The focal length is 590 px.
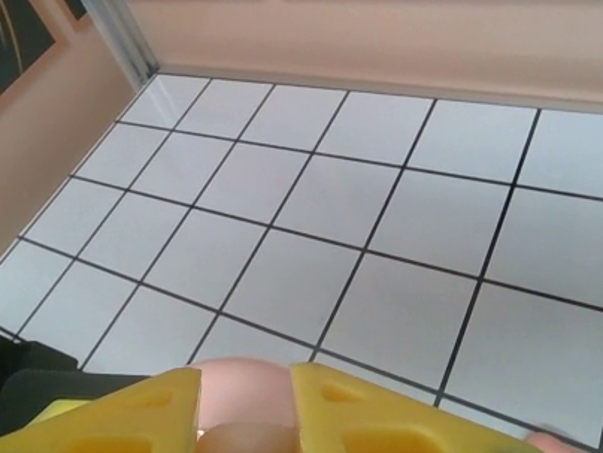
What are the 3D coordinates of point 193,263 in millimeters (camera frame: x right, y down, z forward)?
(-107, 36, 578)

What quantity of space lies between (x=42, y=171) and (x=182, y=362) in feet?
1.263

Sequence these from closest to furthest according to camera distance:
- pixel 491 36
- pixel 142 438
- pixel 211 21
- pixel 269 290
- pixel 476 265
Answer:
pixel 142 438, pixel 476 265, pixel 269 290, pixel 491 36, pixel 211 21

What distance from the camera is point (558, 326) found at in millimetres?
452

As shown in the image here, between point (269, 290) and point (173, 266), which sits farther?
point (173, 266)

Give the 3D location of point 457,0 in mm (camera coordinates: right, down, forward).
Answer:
(148, -215, 564)

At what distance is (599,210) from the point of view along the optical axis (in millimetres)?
501

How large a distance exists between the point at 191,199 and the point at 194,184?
2.2 centimetres

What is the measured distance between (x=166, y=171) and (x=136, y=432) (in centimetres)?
62.7

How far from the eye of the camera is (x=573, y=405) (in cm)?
41.7

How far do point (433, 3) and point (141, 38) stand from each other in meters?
0.438

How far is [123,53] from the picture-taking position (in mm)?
821

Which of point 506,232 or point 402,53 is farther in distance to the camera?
point 402,53

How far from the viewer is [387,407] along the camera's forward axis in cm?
7.8

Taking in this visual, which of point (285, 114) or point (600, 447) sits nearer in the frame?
point (600, 447)

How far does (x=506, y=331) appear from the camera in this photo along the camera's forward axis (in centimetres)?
45.9

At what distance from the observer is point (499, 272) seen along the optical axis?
1.604 feet

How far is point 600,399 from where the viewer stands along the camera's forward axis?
416mm

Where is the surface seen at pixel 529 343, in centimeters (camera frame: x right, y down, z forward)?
(16.1, 8.2, 45.0)

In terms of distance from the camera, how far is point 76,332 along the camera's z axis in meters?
0.563

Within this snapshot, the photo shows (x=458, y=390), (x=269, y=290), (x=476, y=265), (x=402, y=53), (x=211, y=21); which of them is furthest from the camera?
(x=211, y=21)

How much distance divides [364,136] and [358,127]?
0.056ft
